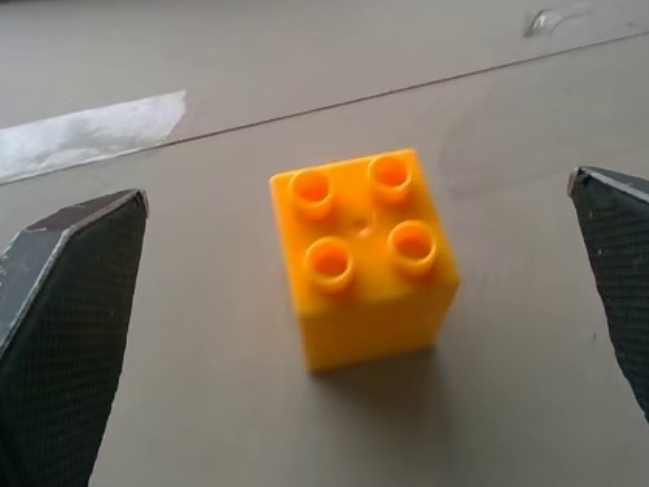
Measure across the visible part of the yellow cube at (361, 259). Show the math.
Real size: about 3.2 cm
Edges: (288, 275), (448, 241)
Apparent size = sqrt((448 - 288)^2 + (275 - 241)^2) = 164 px
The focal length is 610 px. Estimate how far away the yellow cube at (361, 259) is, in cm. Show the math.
Distance = focal length * real size / apparent size = 610 * 3.2 / 164 = 11.9 cm
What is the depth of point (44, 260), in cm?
6.9
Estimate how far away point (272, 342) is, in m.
0.147
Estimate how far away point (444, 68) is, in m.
0.203
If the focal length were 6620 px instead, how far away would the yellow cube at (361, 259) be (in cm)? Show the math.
Distance = focal length * real size / apparent size = 6620 * 3.2 / 164 = 129.2 cm
